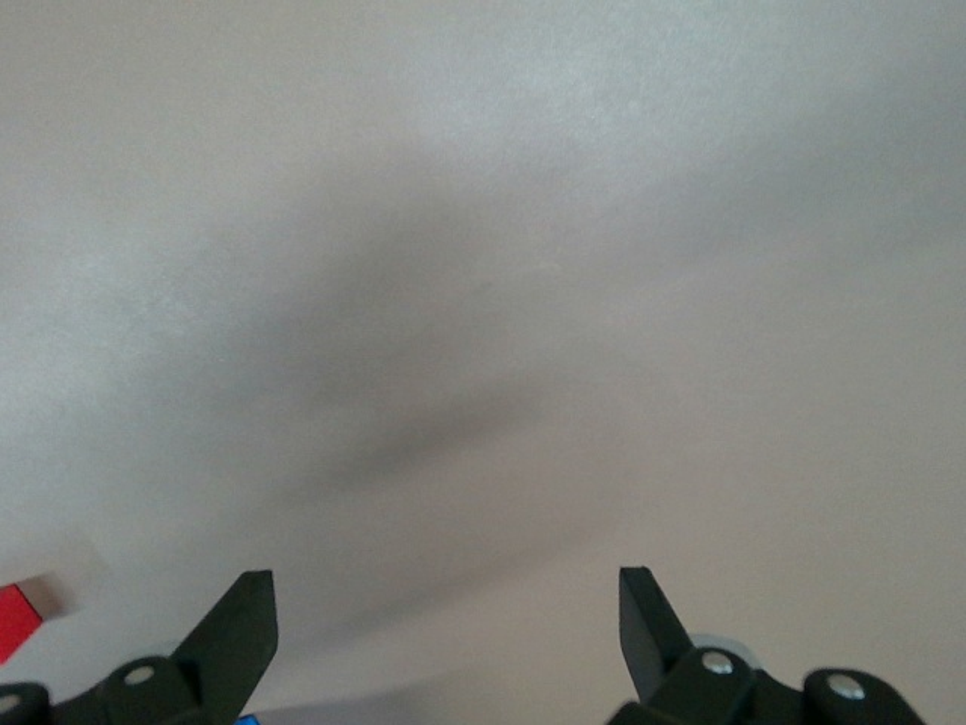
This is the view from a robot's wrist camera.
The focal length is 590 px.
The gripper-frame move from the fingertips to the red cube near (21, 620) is 291 mm left, 131 mm down and 204 mm forward.
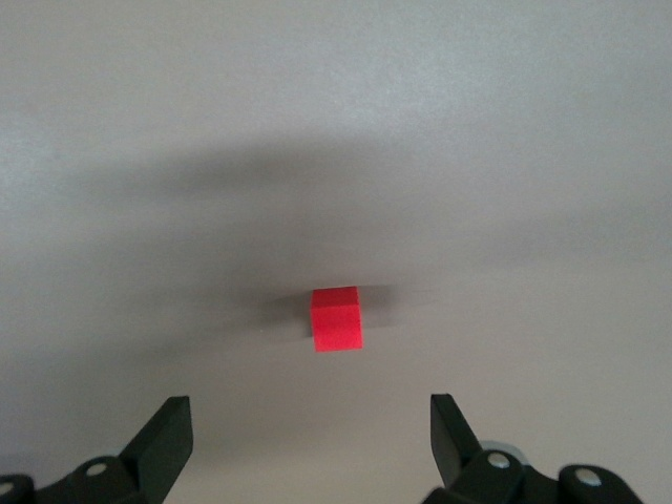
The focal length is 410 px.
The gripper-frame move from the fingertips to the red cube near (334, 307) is 9 mm right, 8 mm up and 125 mm forward.
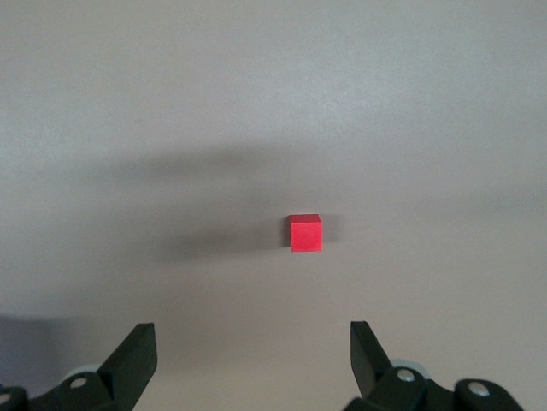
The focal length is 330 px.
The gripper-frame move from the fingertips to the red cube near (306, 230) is 48 mm right, 8 mm up and 214 mm forward.
